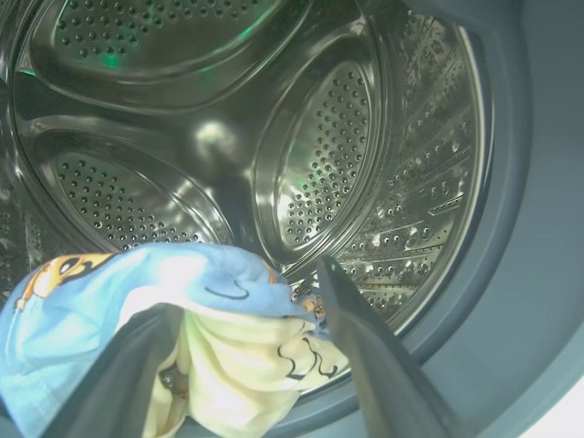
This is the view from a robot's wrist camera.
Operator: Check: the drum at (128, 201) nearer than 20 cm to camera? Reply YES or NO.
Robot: NO
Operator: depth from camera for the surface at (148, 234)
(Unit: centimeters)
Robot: about 40.7 cm
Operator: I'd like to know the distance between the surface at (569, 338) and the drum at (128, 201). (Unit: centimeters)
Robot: about 43.3 cm
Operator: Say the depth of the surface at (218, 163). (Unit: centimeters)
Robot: about 40.2 cm
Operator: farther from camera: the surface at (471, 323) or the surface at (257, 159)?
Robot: the surface at (257, 159)
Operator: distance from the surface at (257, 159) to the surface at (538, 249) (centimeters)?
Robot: about 32.9 cm
